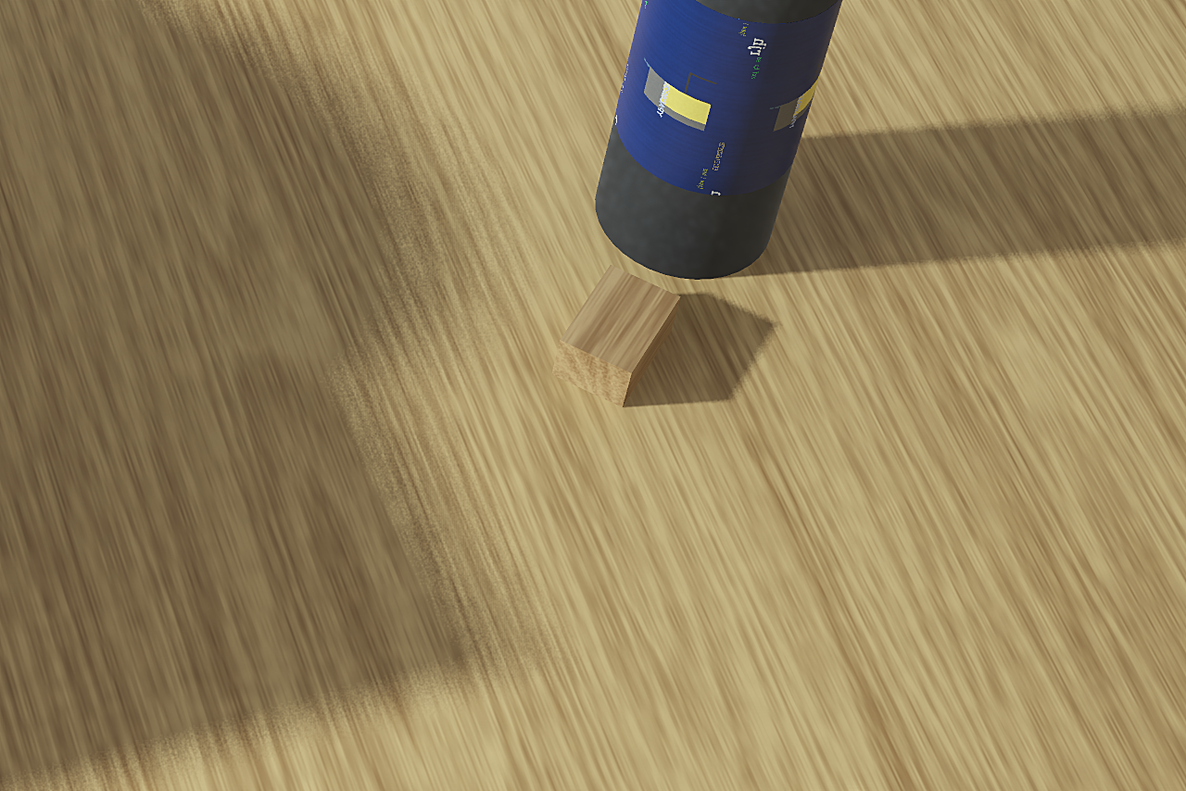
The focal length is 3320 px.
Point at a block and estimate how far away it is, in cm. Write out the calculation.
Position in the image: (615, 335)
Opposite edges: (579, 312), (652, 358)
Span in the image = sqrt((652 - 579)**2 + (358 - 312)**2) = 86 px
True span ~ 2.7 cm
Distance from the camera = focal length * true span / span in the image = 3320 * 2.7 / 86 = 104.2 cm
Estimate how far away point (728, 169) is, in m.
1.048
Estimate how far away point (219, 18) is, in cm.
112.9
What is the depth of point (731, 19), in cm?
100.0
